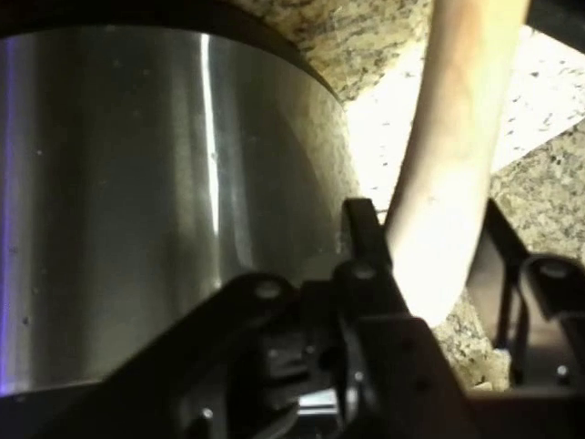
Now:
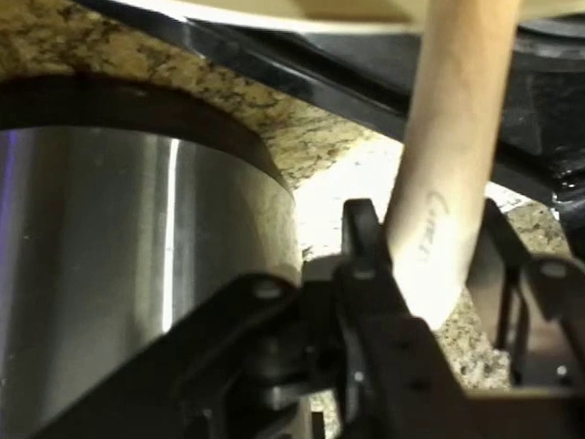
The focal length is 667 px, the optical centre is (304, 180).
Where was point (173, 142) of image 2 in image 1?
[202, 38]
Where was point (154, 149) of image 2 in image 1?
[181, 46]
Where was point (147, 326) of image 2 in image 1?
[196, 242]
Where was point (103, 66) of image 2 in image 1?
out of view
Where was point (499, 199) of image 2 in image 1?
[565, 107]
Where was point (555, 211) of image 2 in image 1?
out of view
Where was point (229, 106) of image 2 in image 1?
[260, 8]
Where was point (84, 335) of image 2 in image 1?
[122, 259]
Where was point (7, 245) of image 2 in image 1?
[19, 165]
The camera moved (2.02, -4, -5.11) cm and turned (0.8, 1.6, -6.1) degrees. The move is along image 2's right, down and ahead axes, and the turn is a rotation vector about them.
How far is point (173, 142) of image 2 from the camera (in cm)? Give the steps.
Same point in image 1: (202, 38)
Lens distortion: small
Corrected for the turn = (202, 38) rotated by (-0.8, -1.6, 6.1) degrees = (198, 36)
Shift in y = 36 - 142 = -106 px
Pixels from centre = 36 - 180 = -144 px
Depth = (focal length · move down - pixels from centre · move ahead) / shift = (667 · (-4) - (-144) · (-5.11)) / (-106) = (-2668 - 735.84) / (-106) = -3403.84 / (-106) = 32.1 cm
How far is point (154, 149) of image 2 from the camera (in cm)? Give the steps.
Same point in image 1: (181, 46)
Lens distortion: small
Corrected for the turn = (181, 46) rotated by (-0.8, -1.6, 6.1) degrees = (177, 42)
Shift in y = 42 - 149 = -107 px
Pixels from centre = 42 - 180 = -138 px
Depth = (focal length · move down - pixels from centre · move ahead) / shift = (667 · (-4) - (-138) · (-5.11)) / (-107) = (-2668 - 705.18) / (-107) = -3373.18 / (-107) = 31.5 cm
